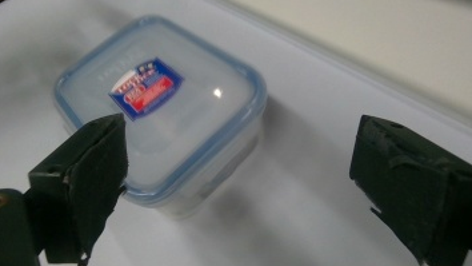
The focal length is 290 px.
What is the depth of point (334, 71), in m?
0.20
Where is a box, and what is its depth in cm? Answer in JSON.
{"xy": [188, 94], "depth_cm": 15.4}
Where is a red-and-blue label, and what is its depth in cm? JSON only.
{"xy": [148, 84], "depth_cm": 16.4}
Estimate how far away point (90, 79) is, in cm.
18.3
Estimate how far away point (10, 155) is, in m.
0.23
